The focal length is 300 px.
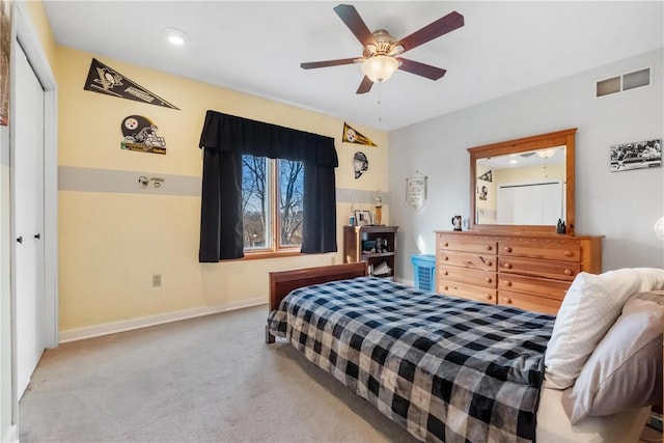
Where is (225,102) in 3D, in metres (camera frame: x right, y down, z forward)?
(-1.23, -1.38, 3.49)

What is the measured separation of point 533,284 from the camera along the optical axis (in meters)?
3.04

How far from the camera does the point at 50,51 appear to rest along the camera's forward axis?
238 centimetres

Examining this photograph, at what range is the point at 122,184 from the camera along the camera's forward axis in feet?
9.46

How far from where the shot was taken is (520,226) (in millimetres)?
3494

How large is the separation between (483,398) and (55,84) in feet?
11.8

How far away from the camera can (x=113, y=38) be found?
8.32ft

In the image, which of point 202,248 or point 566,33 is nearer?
point 566,33

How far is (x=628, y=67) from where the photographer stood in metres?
2.80

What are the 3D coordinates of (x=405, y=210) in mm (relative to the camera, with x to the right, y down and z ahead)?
(1182, -184, 4879)

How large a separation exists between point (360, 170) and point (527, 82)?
2.36 metres

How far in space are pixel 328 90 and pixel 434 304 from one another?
2.64 metres

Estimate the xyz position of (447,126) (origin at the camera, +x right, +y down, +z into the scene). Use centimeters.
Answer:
(164, -135, 427)

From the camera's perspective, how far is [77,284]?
2674mm

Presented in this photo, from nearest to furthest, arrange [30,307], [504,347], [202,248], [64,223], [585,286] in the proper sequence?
[585,286] → [504,347] → [30,307] → [64,223] → [202,248]

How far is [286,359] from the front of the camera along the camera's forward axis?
229 cm

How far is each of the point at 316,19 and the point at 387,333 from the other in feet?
7.40

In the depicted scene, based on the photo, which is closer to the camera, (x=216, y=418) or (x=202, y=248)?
(x=216, y=418)

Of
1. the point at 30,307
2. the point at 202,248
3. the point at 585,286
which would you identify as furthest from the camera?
the point at 202,248

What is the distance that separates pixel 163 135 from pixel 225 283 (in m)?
1.73

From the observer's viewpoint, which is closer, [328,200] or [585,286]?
[585,286]

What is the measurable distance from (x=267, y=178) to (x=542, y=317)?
3209 millimetres

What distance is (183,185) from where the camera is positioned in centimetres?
321
